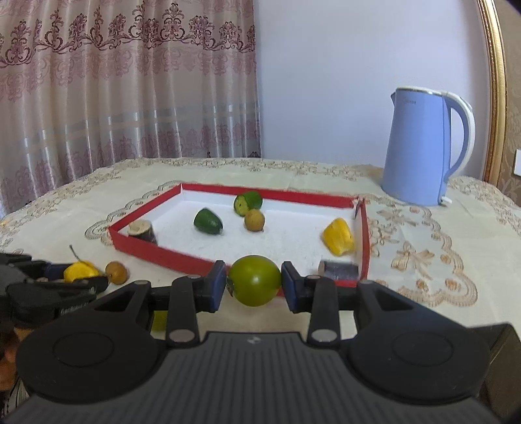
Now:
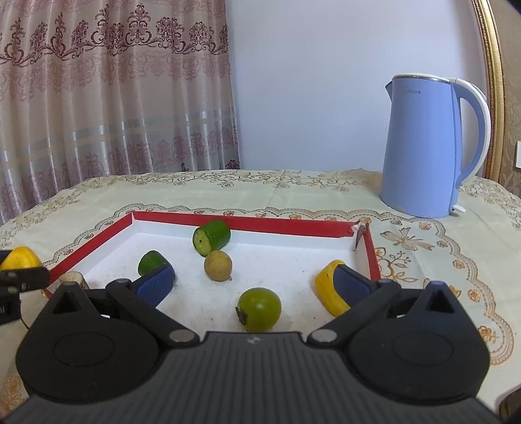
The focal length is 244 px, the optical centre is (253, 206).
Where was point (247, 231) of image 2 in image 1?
[275, 200]
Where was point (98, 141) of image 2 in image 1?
[132, 126]
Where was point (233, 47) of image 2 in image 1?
[260, 46]
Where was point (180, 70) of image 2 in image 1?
[209, 66]
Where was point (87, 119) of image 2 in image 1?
[122, 106]
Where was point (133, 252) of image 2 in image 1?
[184, 213]
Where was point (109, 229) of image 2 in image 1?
[164, 194]
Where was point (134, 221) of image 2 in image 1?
[182, 190]
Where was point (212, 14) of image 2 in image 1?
[241, 14]
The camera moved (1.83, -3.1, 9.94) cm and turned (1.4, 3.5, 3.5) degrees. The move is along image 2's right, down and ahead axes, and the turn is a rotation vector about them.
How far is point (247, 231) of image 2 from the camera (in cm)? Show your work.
In image 1: (275, 200)
Lens distortion: small
Without the rotation = (275, 200) rotated by (-1.4, -3.5, -3.5) degrees = (260, 205)
Shift in y = 205 − 231 = -26 px
Pixels from centre = 205 − 206 = -1 px
Depth = (focal length × move down − pixels from centre × move ahead) / shift = (244 × (-3.1) − (-1) × 9.94) / (-26) = (-756.4 − (-9.94)) / (-26) = -746.46 / (-26) = 28.7 cm
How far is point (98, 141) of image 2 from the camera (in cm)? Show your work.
In image 1: (132, 126)
Lens distortion: too large to triangulate
Estimated depth ≈ 81.2 cm
